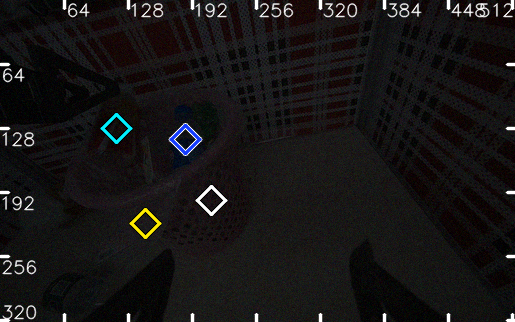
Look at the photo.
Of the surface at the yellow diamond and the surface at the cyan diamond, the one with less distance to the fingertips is the surface at the yellow diamond.
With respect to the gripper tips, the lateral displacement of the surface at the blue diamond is 12cm to the left.
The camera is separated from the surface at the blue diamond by 29cm.
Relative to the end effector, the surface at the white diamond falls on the left.
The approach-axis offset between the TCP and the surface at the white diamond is 17cm.
